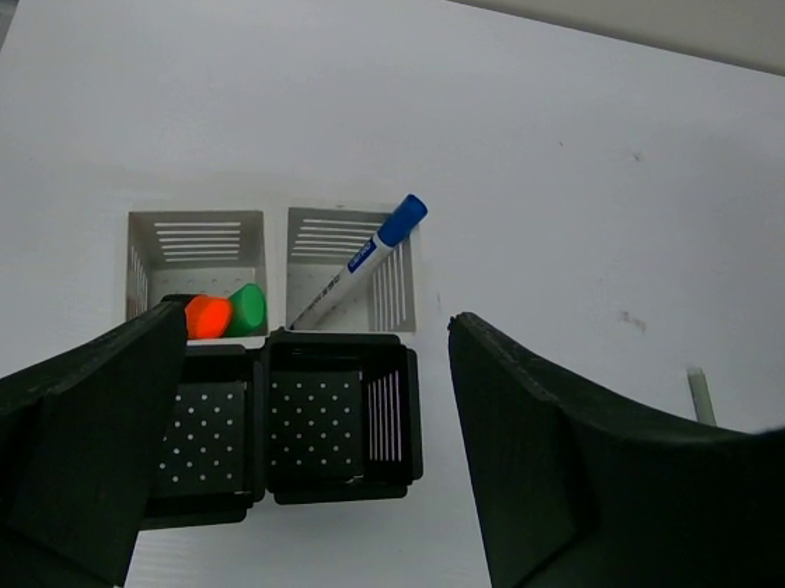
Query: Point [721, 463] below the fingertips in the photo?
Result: Yes.
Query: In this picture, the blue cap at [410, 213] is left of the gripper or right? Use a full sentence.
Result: In the photo, the blue cap at [410, 213] is found to the right of the gripper.
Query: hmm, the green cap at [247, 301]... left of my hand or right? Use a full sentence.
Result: Relative to my fingers, the green cap at [247, 301] is on my left.
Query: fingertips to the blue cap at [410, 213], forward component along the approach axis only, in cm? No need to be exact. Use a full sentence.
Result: Along the gripper's pointing direction, the blue cap at [410, 213] lies ahead of the fingertips by 14 cm.
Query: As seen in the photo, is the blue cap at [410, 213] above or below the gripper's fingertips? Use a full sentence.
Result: The blue cap at [410, 213] appears above the gripper's fingertips in the photo.
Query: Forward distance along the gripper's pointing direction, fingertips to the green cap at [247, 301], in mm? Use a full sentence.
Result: The approach-axis offset between the TCP and the green cap at [247, 301] is 92 mm.
